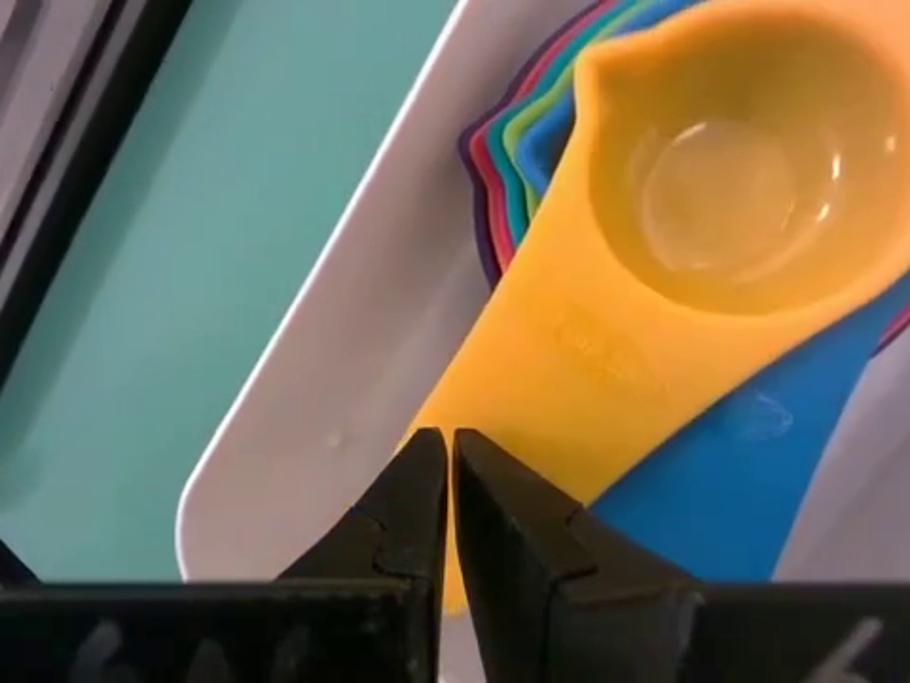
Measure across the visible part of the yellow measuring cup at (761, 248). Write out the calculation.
Actual size ≈ 4.8 cm
Endpoints: (564, 159), (871, 298)
Size in pixels = √((871 - 564)² + (298 - 159)²) = 337 px
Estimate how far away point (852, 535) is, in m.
0.161
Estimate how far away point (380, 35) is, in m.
0.196
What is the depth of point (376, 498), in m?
0.077
